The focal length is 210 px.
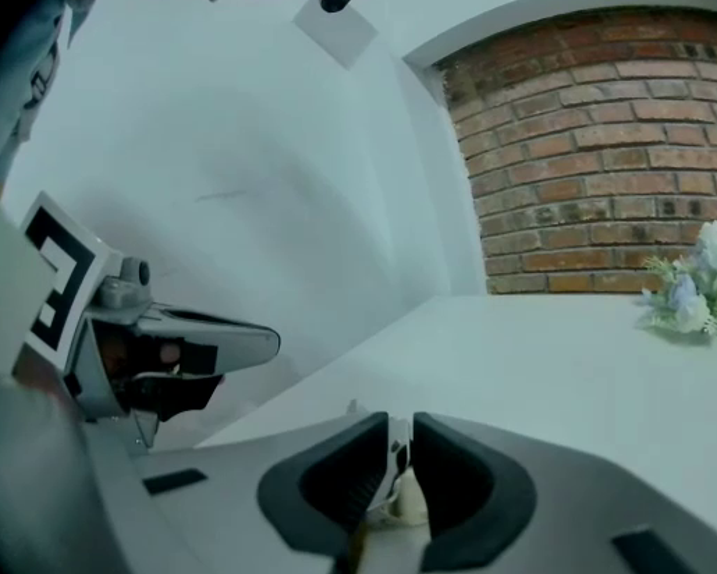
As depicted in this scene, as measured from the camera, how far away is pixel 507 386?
0.150m

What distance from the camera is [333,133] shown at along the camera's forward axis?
1.539 feet

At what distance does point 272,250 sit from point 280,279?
5.5 cm

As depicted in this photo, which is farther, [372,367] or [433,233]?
[433,233]

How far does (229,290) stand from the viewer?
0.331 meters

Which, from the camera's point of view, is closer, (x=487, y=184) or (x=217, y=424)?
(x=217, y=424)

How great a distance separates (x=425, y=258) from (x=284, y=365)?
0.386 m

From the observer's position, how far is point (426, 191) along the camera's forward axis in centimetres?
43.8

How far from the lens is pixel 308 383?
0.924 ft

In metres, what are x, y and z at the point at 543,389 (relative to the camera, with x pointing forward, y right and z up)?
(0.127, 0.160, -0.088)

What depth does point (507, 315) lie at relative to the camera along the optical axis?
0.277 m

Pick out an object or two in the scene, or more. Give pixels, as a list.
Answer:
- shears (401, 482)

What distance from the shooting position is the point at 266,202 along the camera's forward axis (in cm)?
37.6

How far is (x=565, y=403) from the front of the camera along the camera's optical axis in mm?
102

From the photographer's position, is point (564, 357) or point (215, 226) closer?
point (564, 357)

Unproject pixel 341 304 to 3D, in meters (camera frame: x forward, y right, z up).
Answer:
(0.459, -0.037, -0.037)

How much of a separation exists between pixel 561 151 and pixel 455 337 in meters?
0.539

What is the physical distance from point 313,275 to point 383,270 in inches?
7.59
